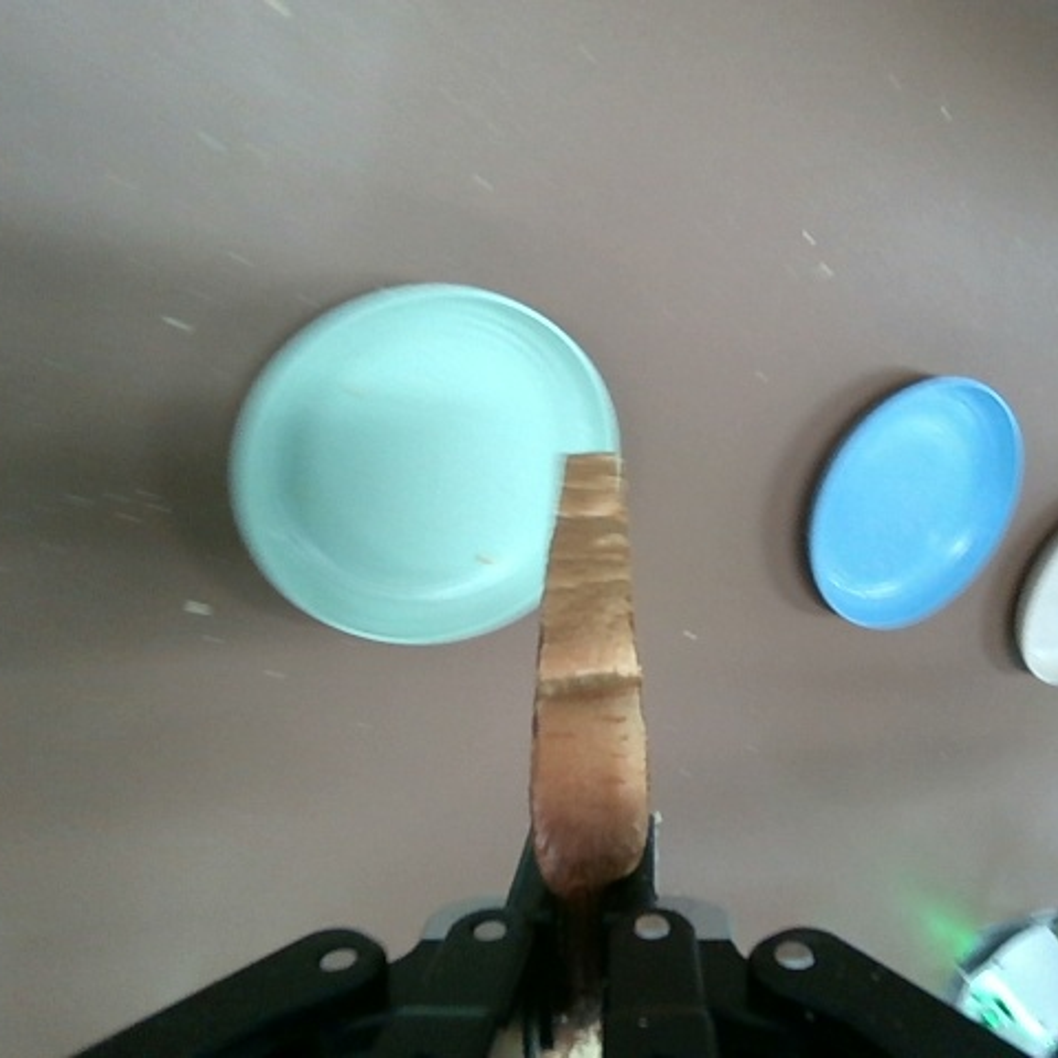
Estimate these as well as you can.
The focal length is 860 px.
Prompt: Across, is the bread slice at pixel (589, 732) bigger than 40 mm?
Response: No

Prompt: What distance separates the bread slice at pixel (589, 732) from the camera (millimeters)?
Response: 131

